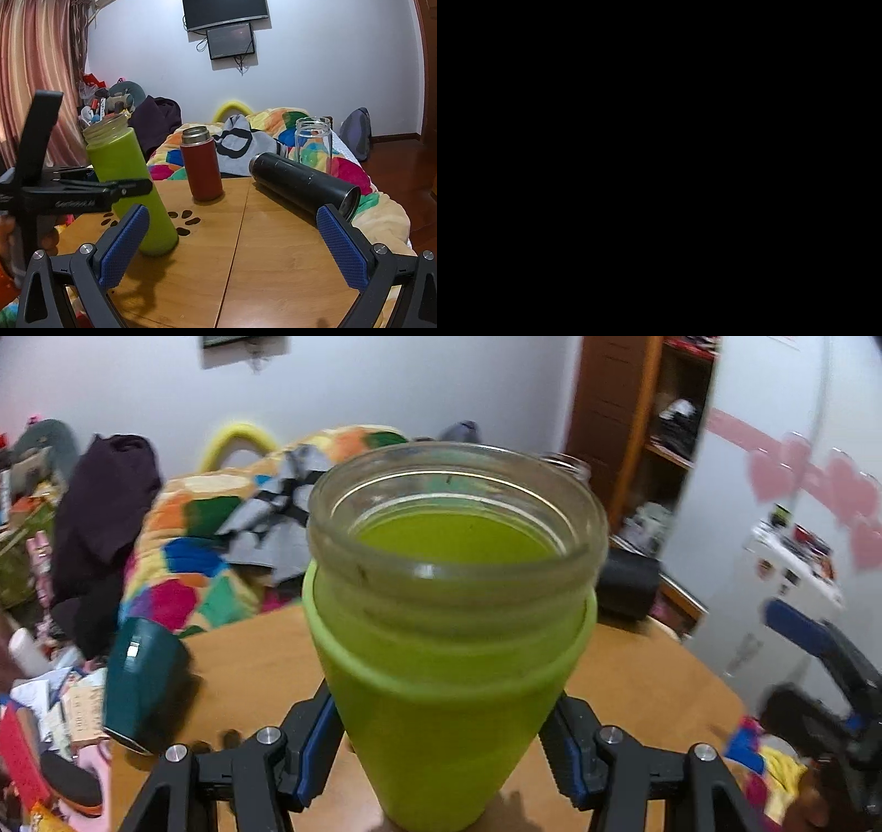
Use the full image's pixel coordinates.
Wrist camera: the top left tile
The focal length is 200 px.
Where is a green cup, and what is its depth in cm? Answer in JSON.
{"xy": [120, 157], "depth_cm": 17.8}
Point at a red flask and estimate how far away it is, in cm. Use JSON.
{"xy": [201, 165], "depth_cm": 33.6}
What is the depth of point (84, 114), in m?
1.695
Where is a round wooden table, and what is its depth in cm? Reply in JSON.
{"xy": [268, 275], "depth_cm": 18.9}
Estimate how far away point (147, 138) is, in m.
1.029
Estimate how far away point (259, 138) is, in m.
0.689
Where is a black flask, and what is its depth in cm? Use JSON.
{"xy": [304, 184], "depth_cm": 26.4}
